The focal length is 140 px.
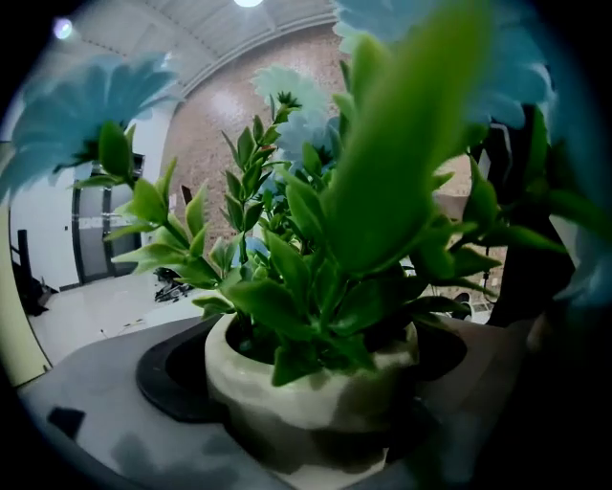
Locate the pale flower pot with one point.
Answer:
[307, 394]

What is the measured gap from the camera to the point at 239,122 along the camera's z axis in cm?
182.6

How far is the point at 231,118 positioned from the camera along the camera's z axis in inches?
73.49

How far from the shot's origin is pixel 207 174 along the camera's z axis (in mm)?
2111

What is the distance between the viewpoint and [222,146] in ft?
6.446

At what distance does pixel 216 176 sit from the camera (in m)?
2.046

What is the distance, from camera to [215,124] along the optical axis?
6.536 ft

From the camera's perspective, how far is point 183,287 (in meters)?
1.833
